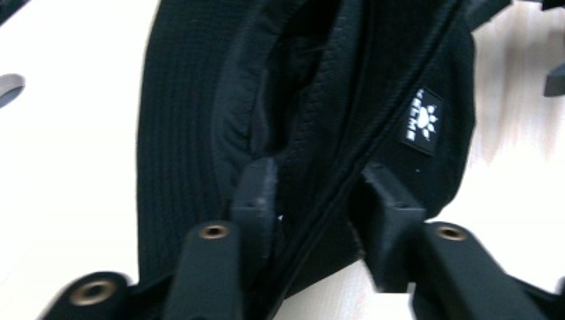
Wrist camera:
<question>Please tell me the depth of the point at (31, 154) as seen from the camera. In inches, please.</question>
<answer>10.3 inches.</answer>
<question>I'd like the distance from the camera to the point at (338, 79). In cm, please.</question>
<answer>9.6 centimetres.</answer>
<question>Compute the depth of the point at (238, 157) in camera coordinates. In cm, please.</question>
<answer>15.4 centimetres.</answer>
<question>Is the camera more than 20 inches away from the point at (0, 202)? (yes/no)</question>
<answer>No.</answer>
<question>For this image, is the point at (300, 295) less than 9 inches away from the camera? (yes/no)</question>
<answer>Yes.</answer>
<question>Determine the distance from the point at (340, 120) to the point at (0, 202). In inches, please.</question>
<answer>11.2 inches.</answer>
